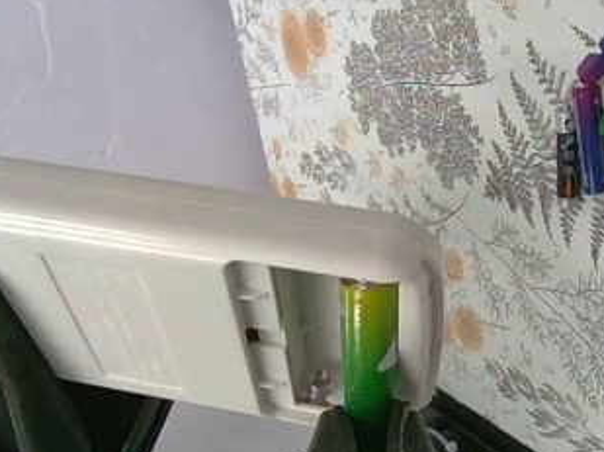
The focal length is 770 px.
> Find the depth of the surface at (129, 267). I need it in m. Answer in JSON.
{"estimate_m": 0.138}
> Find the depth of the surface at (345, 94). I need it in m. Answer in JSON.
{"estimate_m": 0.515}
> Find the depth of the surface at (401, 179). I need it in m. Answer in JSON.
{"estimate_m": 0.475}
